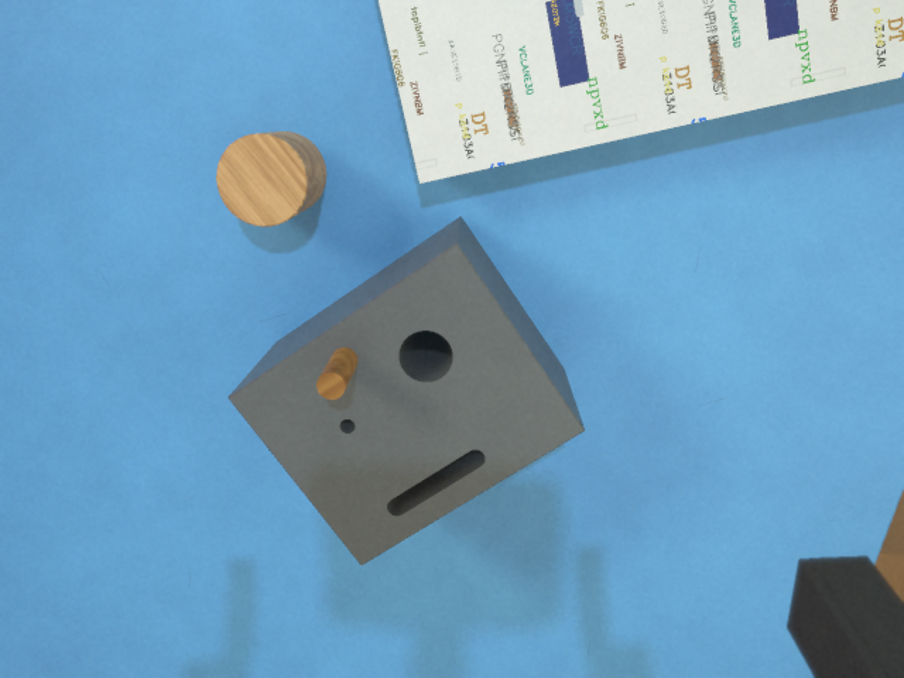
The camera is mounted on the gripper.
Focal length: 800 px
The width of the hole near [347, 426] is 0.5 centimeters.
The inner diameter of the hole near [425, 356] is 1.7 centimeters.
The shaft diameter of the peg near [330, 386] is 0.8 centimeters.
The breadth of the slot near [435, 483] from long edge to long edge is 0.6 centimeters.
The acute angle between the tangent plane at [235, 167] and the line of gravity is 90°.
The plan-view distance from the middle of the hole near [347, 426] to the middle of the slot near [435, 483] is 3.4 centimeters.
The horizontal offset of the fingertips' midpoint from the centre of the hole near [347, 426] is 4.9 centimeters.
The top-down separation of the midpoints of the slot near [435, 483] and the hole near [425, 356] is 4.3 centimeters.
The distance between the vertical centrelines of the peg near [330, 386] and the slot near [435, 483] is 5.0 centimeters.
